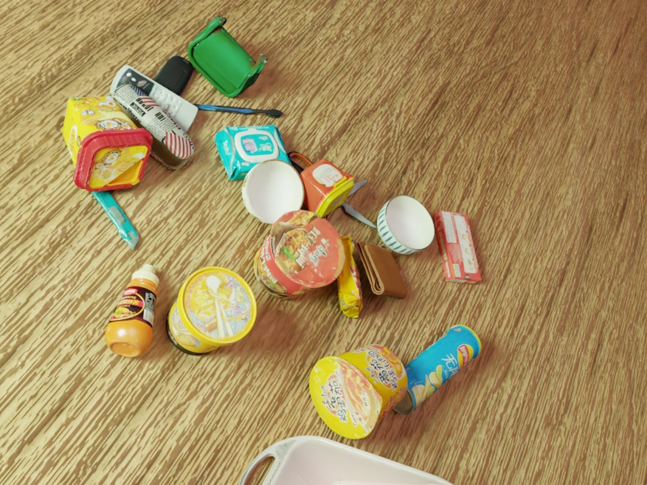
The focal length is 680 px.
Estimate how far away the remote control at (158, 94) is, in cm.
117.7
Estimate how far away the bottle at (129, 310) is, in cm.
100.9
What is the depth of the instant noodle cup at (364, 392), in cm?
110.2
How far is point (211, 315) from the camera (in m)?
0.965
